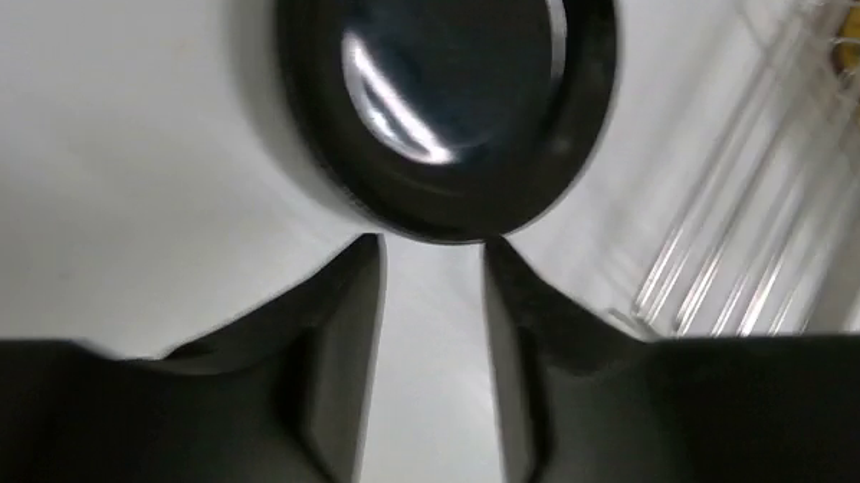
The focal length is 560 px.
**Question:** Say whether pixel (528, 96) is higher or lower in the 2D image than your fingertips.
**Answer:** higher

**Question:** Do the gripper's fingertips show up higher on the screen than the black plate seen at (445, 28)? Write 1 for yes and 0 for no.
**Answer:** 0

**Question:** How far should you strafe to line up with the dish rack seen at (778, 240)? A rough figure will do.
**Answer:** right: 23 cm

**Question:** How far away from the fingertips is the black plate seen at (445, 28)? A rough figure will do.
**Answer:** around 10 cm

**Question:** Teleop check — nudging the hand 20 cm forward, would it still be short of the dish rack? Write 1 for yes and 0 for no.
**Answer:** 0

